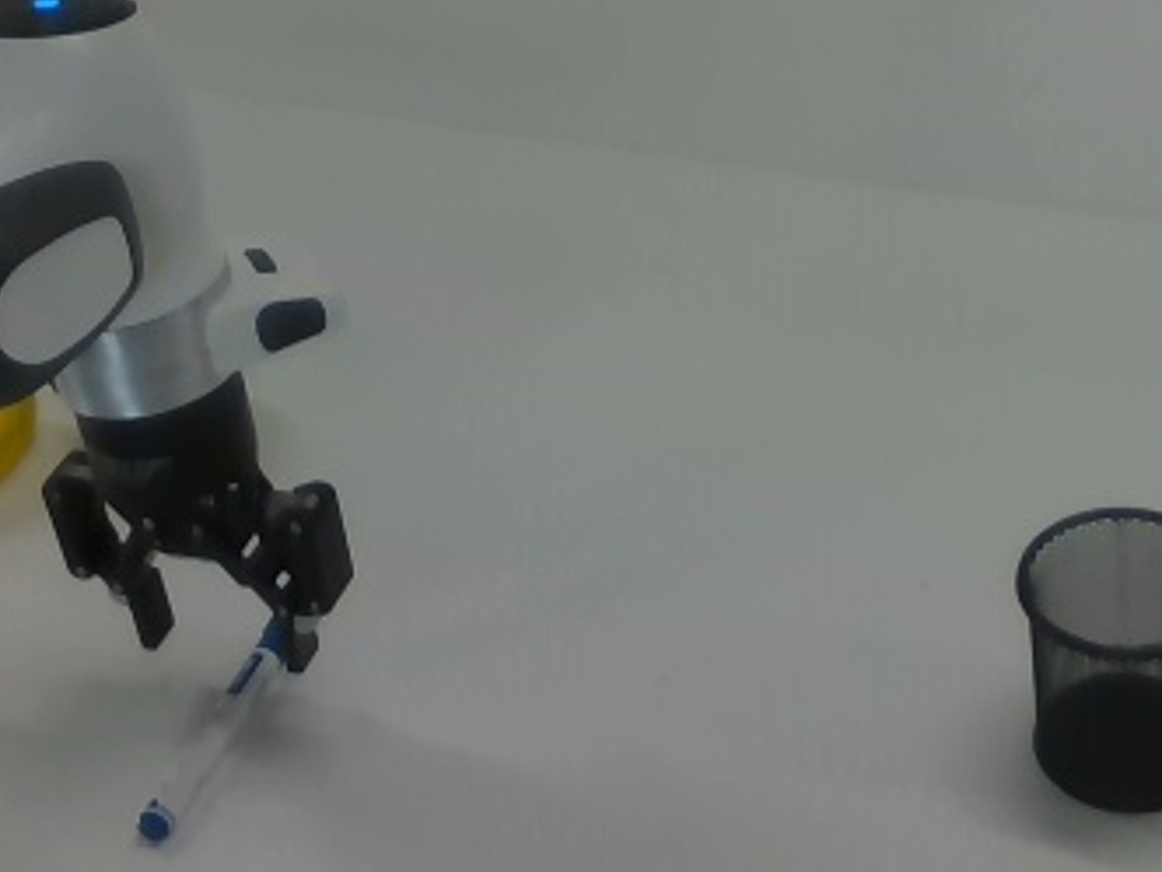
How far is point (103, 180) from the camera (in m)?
0.83
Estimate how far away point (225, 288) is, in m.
0.91
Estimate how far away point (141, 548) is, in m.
0.99
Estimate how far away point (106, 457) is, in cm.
93.3
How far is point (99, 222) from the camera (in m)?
0.82
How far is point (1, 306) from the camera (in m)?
0.79
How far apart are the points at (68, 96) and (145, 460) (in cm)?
18.4
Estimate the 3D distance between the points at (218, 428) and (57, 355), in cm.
13.5
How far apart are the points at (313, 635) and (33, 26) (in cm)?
33.7
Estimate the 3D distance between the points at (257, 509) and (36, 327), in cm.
19.3
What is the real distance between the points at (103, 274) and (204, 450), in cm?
13.5
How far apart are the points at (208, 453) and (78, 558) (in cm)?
12.7
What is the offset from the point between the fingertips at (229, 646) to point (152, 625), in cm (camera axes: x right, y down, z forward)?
-3.8, -1.0, 0.2
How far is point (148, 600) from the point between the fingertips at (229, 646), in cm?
4.5
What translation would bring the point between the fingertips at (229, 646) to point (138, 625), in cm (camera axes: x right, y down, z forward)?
-4.4, -1.1, -0.4
